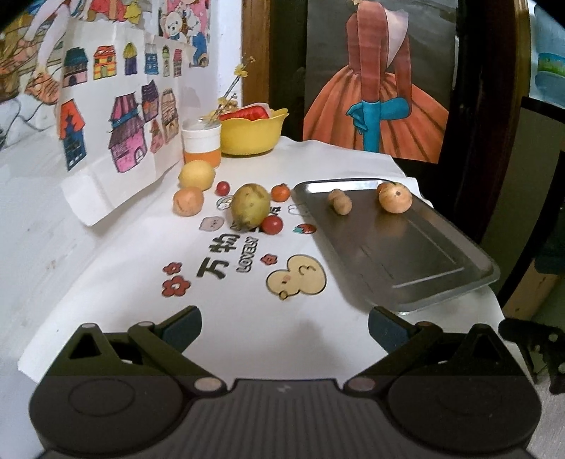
- pixel 398,216 depth (from camera): 0.378 m
- depth reading for pixel 198,74: 0.504 m
- pixel 464,73 z distance from camera: 0.707 m
- pixel 129,206 depth from viewpoint: 0.345 m
- pixel 198,376 camera distance: 0.062 m
